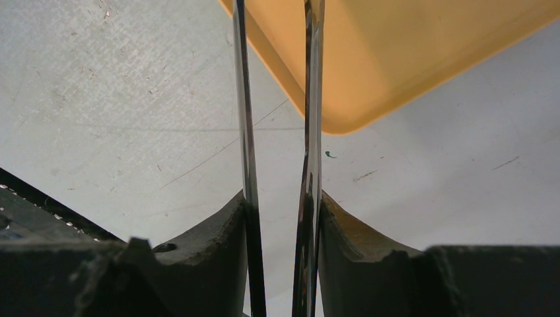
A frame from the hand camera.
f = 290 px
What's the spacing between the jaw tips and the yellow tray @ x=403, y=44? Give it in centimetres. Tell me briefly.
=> About 14.9 cm from the yellow tray @ x=403, y=44.
